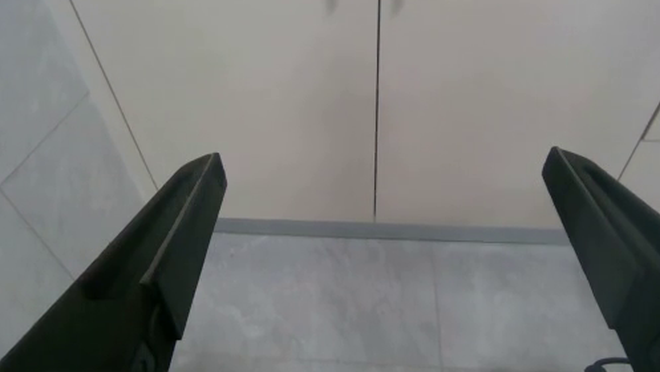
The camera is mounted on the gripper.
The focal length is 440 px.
1. How far into the scene is pixel (247, 20), counting from the camera? (Unit: millimetres)
580mm
2. Tell me whether pixel (245, 49) is closer to the camera than pixel (433, 295). Yes or no?
Yes
3. what depth is pixel (227, 303) at
(Unit: millimetres)
901mm
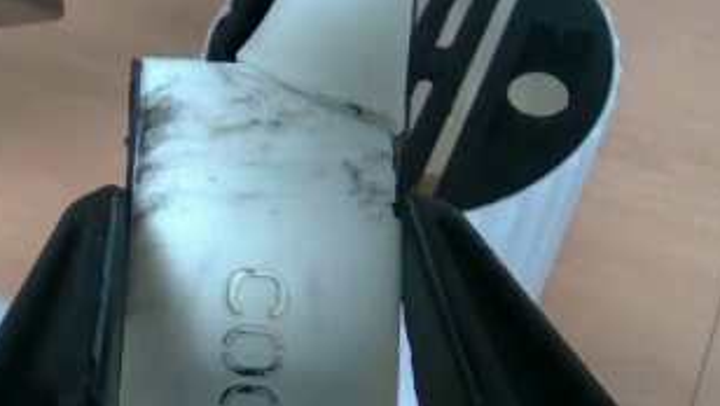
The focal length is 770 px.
4. How far into the scene is pixel (637, 402), counting from the camera? (Unit: millimetres)
425mm
5. Tell me whether pixel (153, 201) is closer to the camera than pixel (111, 1). Yes or no?
Yes
6. what depth is pixel (503, 309) at
(Unit: millimetres)
108mm
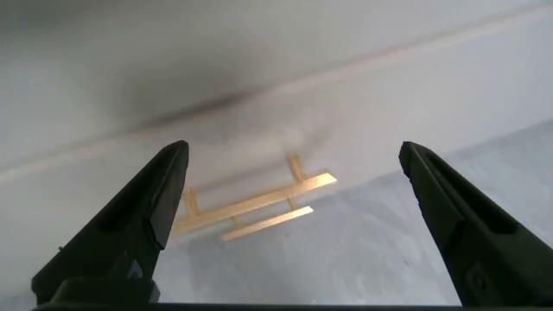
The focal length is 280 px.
7. How far into the scene is pixel (410, 262), counting from the camera? (Unit: millimetres)
624mm
8. what depth is pixel (349, 244) at
(Unit: millimetres)
640mm
